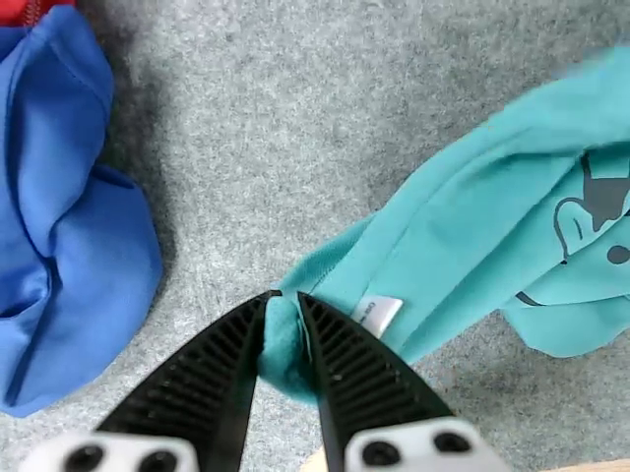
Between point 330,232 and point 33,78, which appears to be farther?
point 330,232

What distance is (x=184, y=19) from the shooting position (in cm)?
22.3

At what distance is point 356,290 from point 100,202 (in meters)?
0.133

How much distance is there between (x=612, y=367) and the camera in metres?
0.249

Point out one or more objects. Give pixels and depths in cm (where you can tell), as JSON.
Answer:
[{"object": "blue shirt", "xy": [70, 197], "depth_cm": 18.9}, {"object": "small white tag", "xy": [377, 313]}, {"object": "gray desk", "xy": [295, 109], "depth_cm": 23.0}, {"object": "teal shirt", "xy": [464, 227]}]

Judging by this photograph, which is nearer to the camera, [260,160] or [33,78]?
[33,78]

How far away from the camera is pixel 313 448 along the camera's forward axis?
27.3 cm

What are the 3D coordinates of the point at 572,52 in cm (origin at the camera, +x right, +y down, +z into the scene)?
(12.9, -8.6, 21.4)

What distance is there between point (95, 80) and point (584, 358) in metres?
0.288

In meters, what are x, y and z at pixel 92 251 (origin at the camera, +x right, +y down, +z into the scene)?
(-0.099, 0.009, 0.211)

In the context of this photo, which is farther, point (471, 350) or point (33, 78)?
point (471, 350)

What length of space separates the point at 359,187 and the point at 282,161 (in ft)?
0.143

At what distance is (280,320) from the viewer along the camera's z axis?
12.3 cm

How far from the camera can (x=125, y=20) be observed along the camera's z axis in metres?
0.225

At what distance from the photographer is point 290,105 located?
0.230 m

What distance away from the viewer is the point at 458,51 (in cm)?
21.8

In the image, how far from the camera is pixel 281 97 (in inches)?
9.04

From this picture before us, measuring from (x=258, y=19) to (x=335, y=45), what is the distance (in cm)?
4.0
